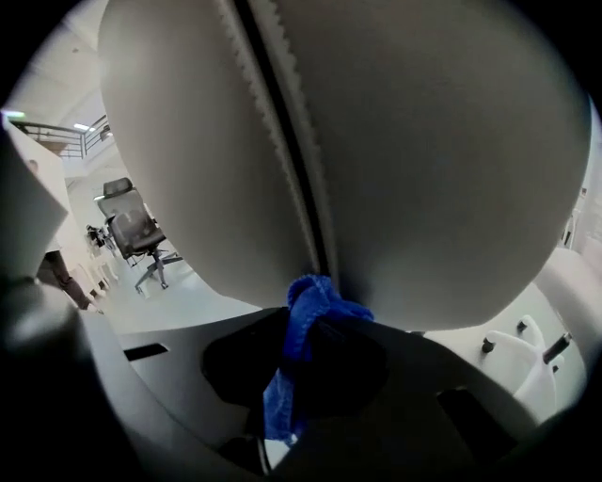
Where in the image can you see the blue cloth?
(316, 306)

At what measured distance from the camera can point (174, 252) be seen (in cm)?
141.4
